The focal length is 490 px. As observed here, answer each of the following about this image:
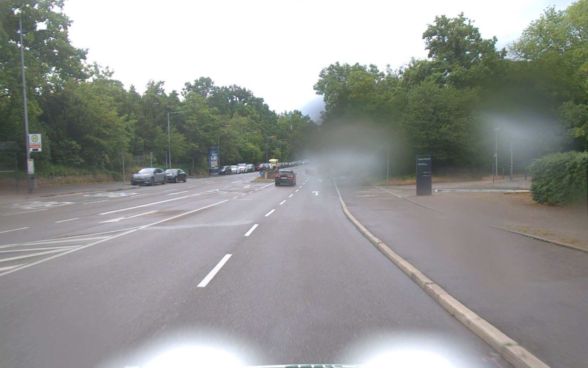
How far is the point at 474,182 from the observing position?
39.2 m

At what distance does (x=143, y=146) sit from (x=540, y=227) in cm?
5686

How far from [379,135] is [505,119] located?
10.5 metres

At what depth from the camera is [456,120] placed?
1641 inches

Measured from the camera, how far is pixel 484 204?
20041mm

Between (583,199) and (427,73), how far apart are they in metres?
34.1

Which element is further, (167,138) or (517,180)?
(167,138)

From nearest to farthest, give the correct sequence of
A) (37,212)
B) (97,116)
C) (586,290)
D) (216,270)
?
(586,290) → (216,270) → (37,212) → (97,116)

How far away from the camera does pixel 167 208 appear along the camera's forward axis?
849 inches

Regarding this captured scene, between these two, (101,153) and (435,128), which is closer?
(435,128)

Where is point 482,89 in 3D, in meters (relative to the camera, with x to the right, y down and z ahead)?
(17.28, -8.19, 46.42)

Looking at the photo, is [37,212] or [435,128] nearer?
[37,212]

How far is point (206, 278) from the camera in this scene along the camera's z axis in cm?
756

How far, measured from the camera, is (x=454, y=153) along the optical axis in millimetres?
44792

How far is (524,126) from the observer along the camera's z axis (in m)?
20.5

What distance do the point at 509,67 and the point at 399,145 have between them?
10.9 meters

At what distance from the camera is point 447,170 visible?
4765 cm

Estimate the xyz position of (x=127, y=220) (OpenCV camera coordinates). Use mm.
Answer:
(-5594, 1239, 16184)

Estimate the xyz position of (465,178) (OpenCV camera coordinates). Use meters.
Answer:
(15.06, -0.17, 44.63)

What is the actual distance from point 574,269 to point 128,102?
63.1 metres

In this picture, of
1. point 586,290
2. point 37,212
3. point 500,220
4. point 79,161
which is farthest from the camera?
point 79,161

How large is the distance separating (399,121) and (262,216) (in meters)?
26.3

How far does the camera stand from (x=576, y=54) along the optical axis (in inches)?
578
